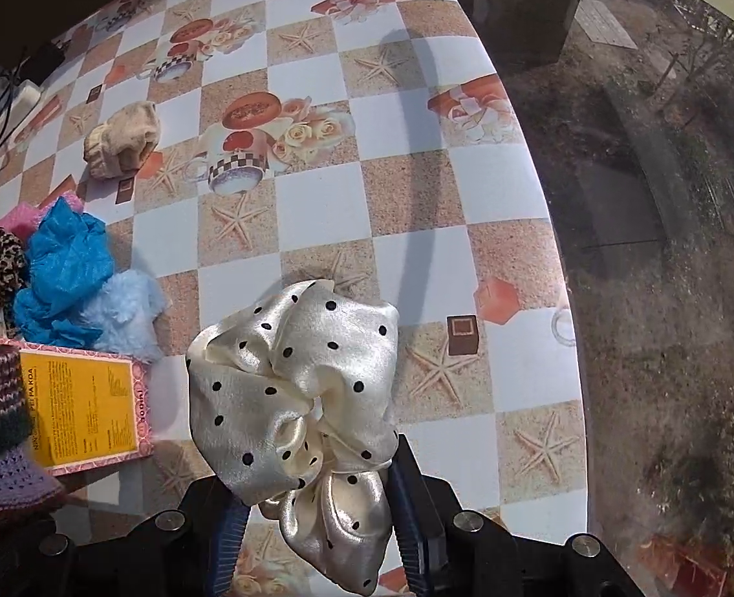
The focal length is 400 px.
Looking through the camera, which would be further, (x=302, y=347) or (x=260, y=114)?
(x=260, y=114)

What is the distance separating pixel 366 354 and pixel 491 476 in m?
0.192

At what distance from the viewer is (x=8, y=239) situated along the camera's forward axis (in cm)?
23.4

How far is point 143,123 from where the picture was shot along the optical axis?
28.1 centimetres

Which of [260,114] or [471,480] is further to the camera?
[260,114]

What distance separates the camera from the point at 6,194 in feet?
1.094

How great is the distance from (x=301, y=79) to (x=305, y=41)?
54 mm

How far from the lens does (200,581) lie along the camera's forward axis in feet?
0.182

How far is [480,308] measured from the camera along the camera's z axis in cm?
25.4

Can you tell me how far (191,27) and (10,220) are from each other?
28.5 cm

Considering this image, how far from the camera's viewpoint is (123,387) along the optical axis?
0.236m

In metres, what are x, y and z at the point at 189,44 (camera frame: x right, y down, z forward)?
(-0.179, -0.283, 0.337)

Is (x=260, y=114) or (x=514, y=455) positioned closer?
(x=514, y=455)

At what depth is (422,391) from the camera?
24.8 centimetres

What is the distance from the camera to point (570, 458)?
22.7 centimetres

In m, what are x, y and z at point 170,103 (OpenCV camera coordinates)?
(-0.183, -0.196, 0.322)

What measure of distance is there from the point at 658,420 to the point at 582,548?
0.949 m

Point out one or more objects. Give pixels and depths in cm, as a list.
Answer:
- cream polka-dot scrunchie [302,392]: 8.3 cm
- leopard scrunchie [4,257]: 23.1 cm
- blue crinkled fabric [63,270]: 21.4 cm
- tan sock [121,138]: 26.9 cm
